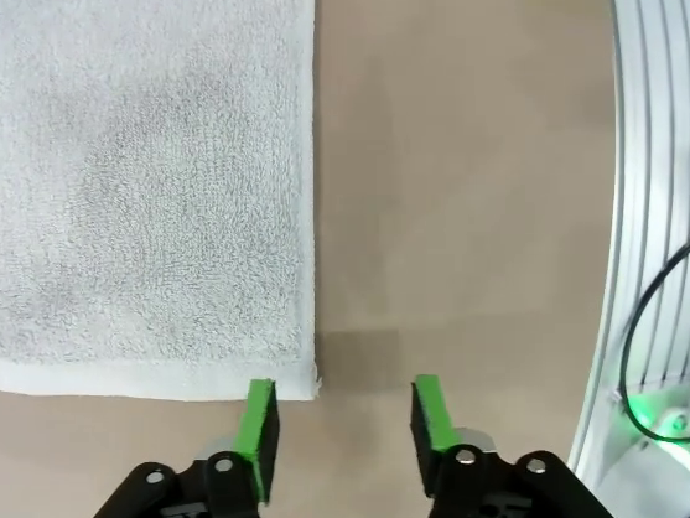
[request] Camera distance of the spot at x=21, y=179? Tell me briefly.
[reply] The spot at x=21, y=179 sits 0.153 m from the camera.
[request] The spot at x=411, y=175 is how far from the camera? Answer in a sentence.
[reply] The camera sees the spot at x=411, y=175 at a depth of 0.164 m.
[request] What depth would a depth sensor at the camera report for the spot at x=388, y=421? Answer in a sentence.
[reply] Along the camera's viewing axis, the spot at x=388, y=421 is 0.186 m out.
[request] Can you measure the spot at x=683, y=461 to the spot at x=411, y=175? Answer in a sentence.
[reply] The 3D distance between the spot at x=683, y=461 and the spot at x=411, y=175 comes to 0.388 m.
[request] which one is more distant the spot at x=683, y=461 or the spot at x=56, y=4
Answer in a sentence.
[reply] Comparing the spot at x=683, y=461 with the spot at x=56, y=4, the object at greater depth is the spot at x=683, y=461.
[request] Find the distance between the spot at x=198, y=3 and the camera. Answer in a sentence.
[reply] The spot at x=198, y=3 lies at roughly 0.144 m from the camera.
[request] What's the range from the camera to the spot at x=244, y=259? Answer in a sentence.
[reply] Along the camera's viewing axis, the spot at x=244, y=259 is 0.167 m out.
